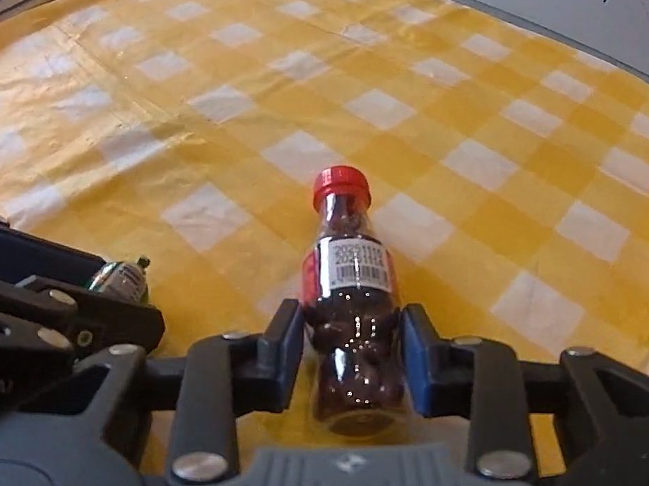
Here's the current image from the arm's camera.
Query: To grasp the small red-capped bottle, what opening width is needed?
(A) 2.3cm
(B) 0.3cm
(C) 0.6cm
(D) 1.1cm
Result: A
